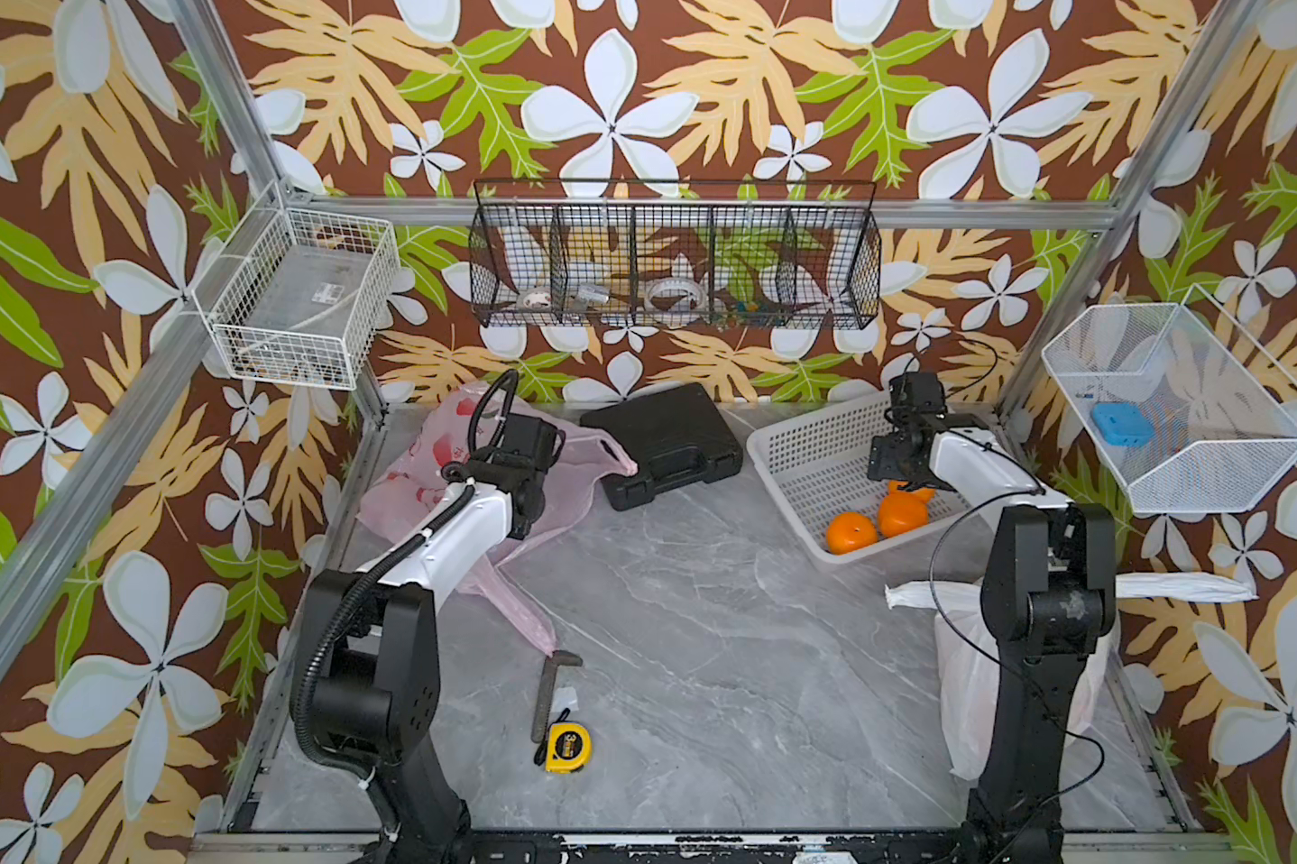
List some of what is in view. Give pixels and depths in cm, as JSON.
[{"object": "yellow tape measure", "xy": [569, 749], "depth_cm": 82.3}]
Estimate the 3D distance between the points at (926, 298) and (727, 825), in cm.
85.2
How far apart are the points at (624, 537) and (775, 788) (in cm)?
42.6
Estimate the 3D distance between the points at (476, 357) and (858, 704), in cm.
84.0
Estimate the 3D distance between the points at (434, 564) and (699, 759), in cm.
48.2
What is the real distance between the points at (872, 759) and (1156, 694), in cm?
41.0
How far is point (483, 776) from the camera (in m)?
0.829
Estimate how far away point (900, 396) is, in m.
0.869
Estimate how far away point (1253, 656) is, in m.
0.742
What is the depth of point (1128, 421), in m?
0.844
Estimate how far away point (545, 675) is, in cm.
90.6
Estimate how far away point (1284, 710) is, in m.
0.701
